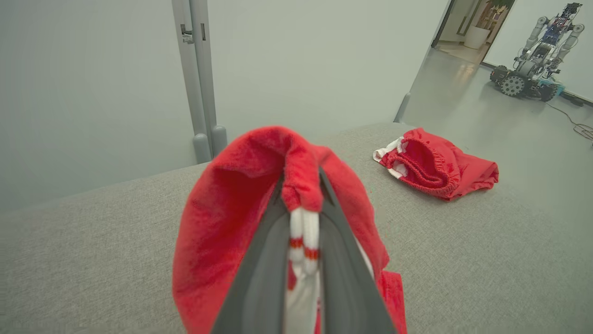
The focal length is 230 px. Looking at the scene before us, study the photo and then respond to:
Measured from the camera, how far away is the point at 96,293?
0.577 ft

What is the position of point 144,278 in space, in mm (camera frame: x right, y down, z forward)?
(-131, 104, 191)

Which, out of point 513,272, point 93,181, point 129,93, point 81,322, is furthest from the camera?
point 93,181

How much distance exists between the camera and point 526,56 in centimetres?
211.1

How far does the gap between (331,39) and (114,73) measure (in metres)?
0.552

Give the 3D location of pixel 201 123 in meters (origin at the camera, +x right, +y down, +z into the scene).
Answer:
(-0.246, -0.090, 0.586)

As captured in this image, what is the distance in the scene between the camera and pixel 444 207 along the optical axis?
312 mm

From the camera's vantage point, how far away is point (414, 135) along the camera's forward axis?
0.369m

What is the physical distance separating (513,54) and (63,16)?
3.806 metres

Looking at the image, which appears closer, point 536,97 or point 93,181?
point 93,181

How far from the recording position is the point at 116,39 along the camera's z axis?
0.397 meters

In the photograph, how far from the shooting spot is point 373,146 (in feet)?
1.394

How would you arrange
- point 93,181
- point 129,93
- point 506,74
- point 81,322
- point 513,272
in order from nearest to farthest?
point 81,322 → point 513,272 → point 129,93 → point 93,181 → point 506,74

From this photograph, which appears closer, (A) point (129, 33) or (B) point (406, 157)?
(B) point (406, 157)

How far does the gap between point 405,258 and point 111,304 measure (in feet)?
0.892

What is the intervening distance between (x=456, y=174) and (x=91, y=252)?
435 mm

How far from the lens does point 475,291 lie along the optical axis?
0.732 ft

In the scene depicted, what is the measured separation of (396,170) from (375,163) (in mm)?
37

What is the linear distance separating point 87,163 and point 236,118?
0.356 m

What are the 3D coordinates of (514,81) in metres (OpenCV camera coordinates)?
(2.130, -0.745, 2.121)

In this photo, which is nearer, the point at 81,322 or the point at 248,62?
the point at 81,322

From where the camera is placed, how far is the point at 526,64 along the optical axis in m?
2.081

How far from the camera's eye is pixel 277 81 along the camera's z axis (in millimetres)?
652
